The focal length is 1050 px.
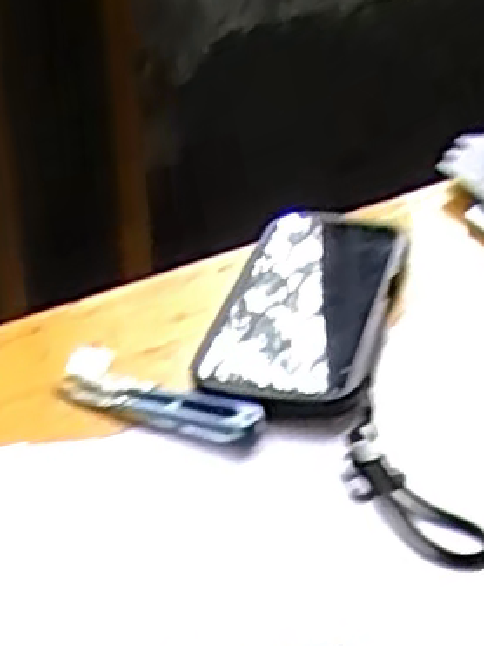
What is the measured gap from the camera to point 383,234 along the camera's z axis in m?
0.58

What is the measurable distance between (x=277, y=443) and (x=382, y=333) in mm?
92

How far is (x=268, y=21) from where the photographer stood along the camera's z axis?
5.431 ft

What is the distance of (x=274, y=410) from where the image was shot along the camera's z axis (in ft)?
1.55

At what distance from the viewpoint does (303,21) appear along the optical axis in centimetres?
169.8

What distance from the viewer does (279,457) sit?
1.478 ft

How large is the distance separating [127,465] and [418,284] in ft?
0.62

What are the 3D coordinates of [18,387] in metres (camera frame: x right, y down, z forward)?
(-0.104, 0.030, 0.498)

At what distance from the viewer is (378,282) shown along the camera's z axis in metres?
0.53

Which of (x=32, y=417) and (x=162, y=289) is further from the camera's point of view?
(x=162, y=289)

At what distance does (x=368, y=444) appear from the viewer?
1.469 feet

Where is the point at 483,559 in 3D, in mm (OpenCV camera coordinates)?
(93, 92, 401)

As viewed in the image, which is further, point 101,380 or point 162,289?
point 162,289

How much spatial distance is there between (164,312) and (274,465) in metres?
0.13

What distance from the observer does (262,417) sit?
46.4 cm

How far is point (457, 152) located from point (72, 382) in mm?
302

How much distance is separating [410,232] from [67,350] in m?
0.20

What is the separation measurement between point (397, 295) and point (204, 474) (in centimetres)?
15.9

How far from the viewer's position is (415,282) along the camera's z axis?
0.55 meters

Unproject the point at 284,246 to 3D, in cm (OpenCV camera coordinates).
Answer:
(2.4, -4.3, 58.6)
